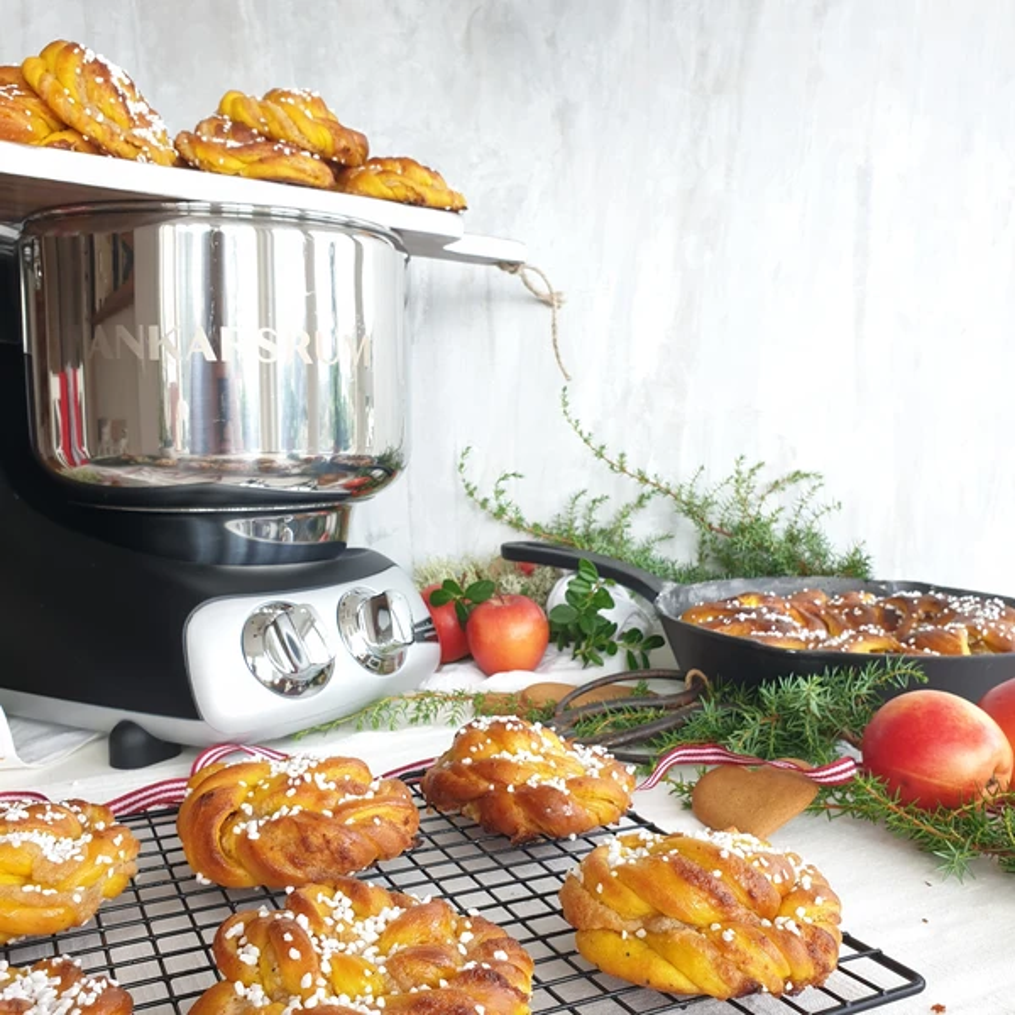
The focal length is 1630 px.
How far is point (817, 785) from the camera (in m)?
0.803
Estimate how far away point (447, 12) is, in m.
1.217
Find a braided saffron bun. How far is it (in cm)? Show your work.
Position in the image: (702, 916)
Edges: (560, 895), (841, 936)
Span in the image = sqrt((841 - 560)**2 + (936 - 895)**2) = 284 px
Actual span ~ 11.4 cm
Distance = focal length * actual span / span in the image = 1630 * 11.4 / 284 = 65.4 cm
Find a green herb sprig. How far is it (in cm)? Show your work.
Position in the image: (713, 511)
Edges: (466, 491), (865, 552)
Span in the image = sqrt((865 - 466)**2 + (552 - 491)**2) = 404 px
Actual span ~ 31.4 cm
Distance = focal length * actual span / span in the image = 1630 * 31.4 / 404 = 126.7 cm
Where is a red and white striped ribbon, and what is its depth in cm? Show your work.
Position in the image: (726, 757)
Edges: (657, 762), (855, 770)
Span in the image = sqrt((855 - 657)**2 + (770 - 762)**2) = 198 px
Actual span ~ 9.8 cm
Distance = focal length * actual span / span in the image = 1630 * 9.8 / 198 = 80.7 cm
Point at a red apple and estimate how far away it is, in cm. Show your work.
Position in the image: (936, 750)
Edges: (863, 731), (1010, 768)
Span in the image = sqrt((1010 - 863)**2 + (768 - 731)**2) = 152 px
Actual span ~ 7.4 cm
Distance = focal length * actual span / span in the image = 1630 * 7.4 / 152 = 79.4 cm
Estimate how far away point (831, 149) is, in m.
1.255
